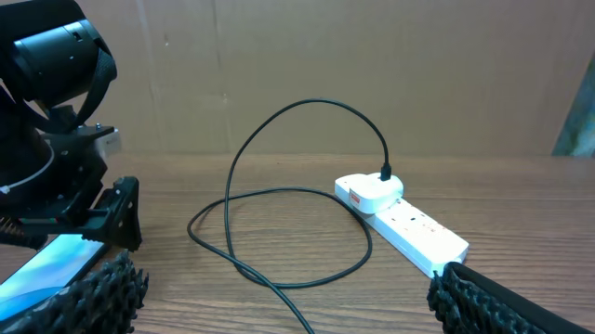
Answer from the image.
Input: Need to know the nearer one: the point at <207, 165> or the point at <120, 221>.
Output: the point at <120, 221>
Input: Which is closest to the camera between the point at <225, 20> and the point at <99, 154>?
Output: the point at <99, 154>
Input: Find the depth of the point at <591, 151>.
Output: 593 mm
